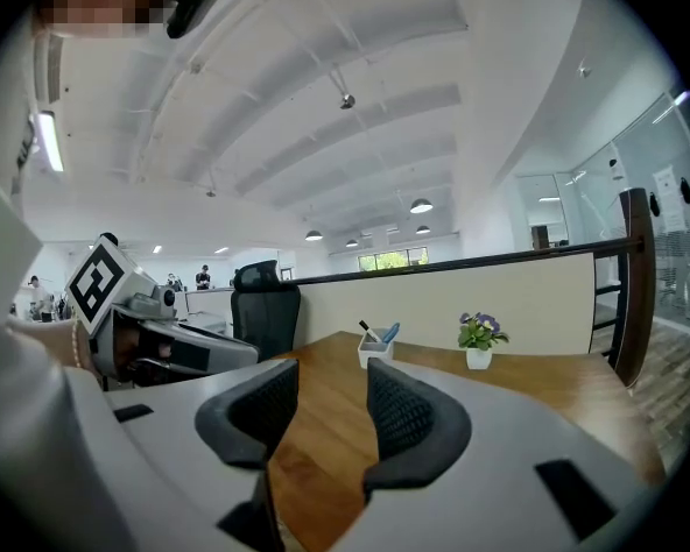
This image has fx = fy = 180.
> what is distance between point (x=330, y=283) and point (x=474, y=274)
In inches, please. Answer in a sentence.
The distance separating point (x=330, y=283) and point (x=474, y=274) is roughly 25.7 inches.
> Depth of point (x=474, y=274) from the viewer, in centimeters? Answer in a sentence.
Seen from the camera, point (x=474, y=274) lies at a depth of 61.2 centimeters.
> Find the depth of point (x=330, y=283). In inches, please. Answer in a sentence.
From the viewpoint of this photo, point (x=330, y=283) is 35.2 inches away.
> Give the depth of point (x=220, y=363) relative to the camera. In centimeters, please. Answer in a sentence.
The depth of point (x=220, y=363) is 11.6 centimeters.
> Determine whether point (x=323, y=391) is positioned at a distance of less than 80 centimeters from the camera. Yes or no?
Yes
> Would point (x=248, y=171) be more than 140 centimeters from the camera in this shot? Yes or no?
Yes
